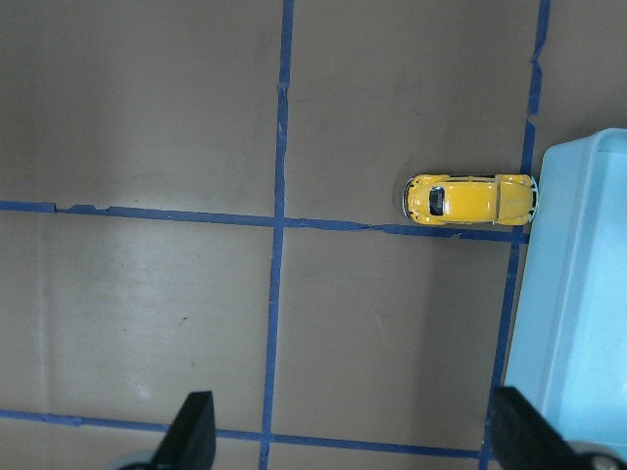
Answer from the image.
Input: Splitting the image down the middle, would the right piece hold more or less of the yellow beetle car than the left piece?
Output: More.
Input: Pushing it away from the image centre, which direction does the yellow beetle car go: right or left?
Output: Right.
